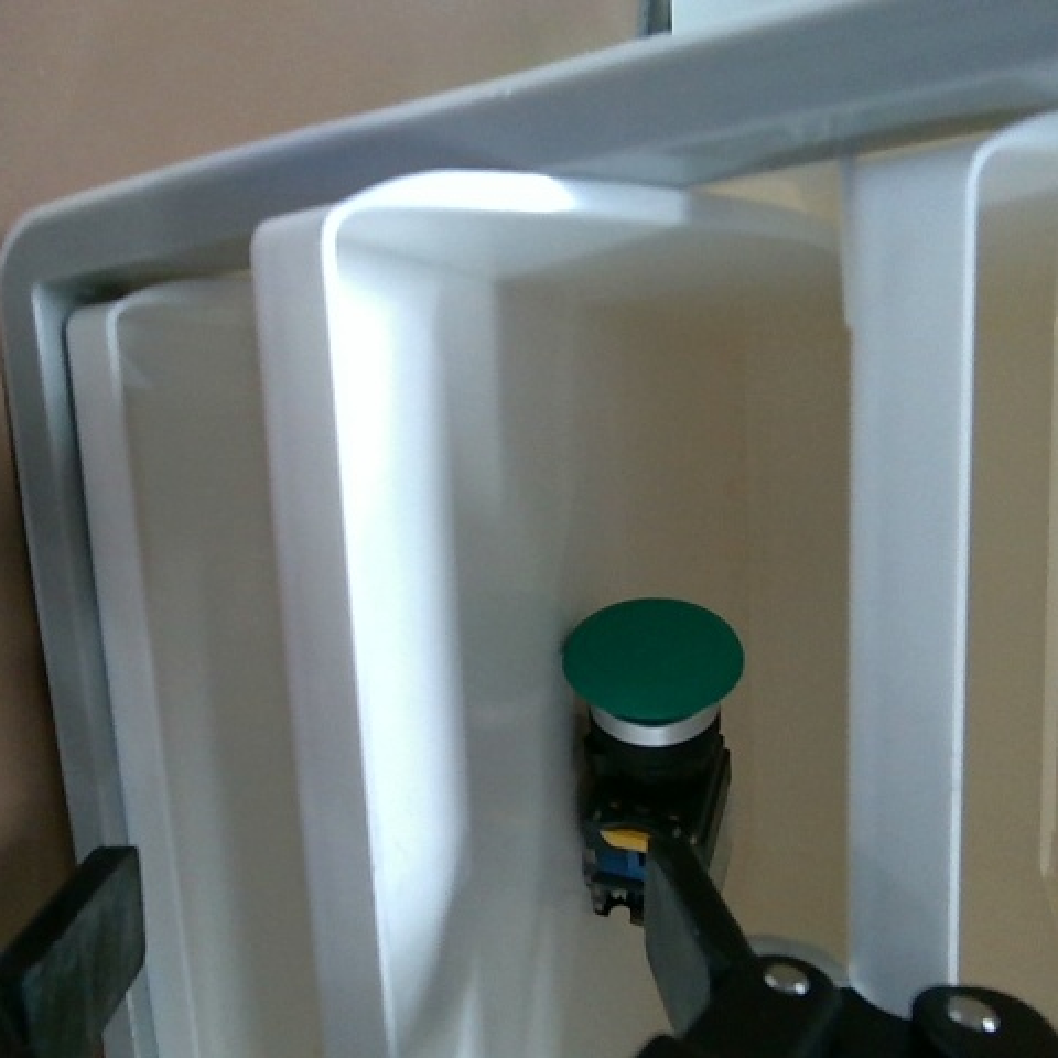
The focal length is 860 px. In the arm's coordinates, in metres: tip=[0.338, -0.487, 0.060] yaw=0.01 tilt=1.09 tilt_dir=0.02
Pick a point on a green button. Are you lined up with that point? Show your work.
Green button: pixel (649, 660)
Where the gripper would land if lowered straight down: (398, 861)
Error right in the picture ~ 0.047 m
Error up in the picture ~ 0.033 m
Picture right, in the arm's axes = (cos(yaw), sin(yaw)) = (cos(0.01), sin(0.01)) = (1.000, 0.010)
Picture up, in the arm's axes = (-sin(yaw), cos(yaw)) = (-0.010, 1.000)
Move = error right * picture right + error up * picture up = 0.047 * (1.000, 0.010) + 0.033 * (-0.010, 1.000) = (0.047, 0.033) m
New position = tip + move = (0.338, -0.487) + (0.047, 0.033) = (0.385, -0.454) m
Distance to move = sqrt(0.047**2 + 0.033**2) = 0.057 m
Lined up (within 0.02 m)? 0.057 >= 0.02, so no
